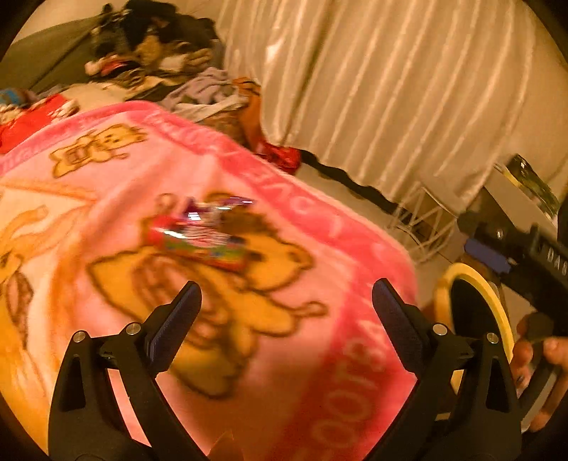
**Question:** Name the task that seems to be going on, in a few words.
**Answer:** Picking up an item from a bed

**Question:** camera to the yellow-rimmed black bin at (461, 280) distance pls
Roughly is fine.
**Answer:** 28cm

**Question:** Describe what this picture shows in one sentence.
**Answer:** A black two-fingered gripper is over a pink blanket with a teddy-bear pattern, on which a small red and purple item is visible, with a heap of clothes, a beige curtain and a yellow-rimmed black bin around it.

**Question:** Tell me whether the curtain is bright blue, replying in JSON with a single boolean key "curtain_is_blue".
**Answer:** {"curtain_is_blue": false}

